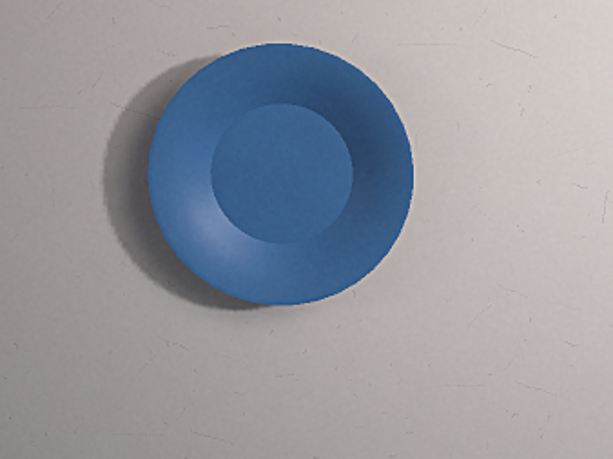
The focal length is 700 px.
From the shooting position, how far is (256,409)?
430 millimetres

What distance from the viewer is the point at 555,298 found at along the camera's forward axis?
0.413 m

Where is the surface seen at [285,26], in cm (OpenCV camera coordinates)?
(-1.1, -10.6, 36.9)

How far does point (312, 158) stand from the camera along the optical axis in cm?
38.4

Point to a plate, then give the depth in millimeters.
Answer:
[280,175], 386 millimeters

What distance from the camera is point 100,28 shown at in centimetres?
36.8

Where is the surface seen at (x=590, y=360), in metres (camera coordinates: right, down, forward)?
(0.174, 0.080, 0.425)

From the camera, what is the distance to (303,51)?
0.353 meters

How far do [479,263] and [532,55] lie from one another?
0.389 feet

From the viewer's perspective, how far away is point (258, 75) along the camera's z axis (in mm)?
362

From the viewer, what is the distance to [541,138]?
387 millimetres

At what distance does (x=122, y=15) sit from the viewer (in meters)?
0.367
